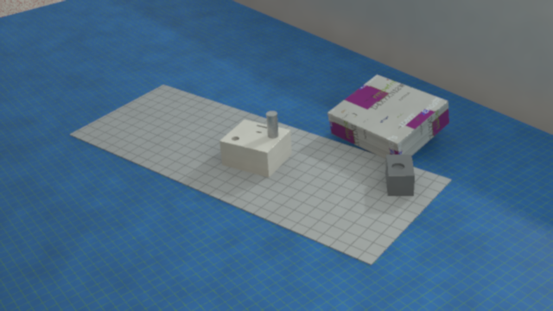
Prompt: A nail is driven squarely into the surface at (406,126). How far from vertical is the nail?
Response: 11°

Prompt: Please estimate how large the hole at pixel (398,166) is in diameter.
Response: 2 centimeters

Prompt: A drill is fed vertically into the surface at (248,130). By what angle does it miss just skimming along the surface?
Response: 90°

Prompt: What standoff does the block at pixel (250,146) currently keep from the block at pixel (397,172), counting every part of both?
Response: 17 centimeters

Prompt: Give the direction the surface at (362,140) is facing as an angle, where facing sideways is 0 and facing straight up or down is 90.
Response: 11°

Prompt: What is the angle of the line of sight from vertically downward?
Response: 58°

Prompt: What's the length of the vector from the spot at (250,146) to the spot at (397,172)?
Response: 24 centimeters

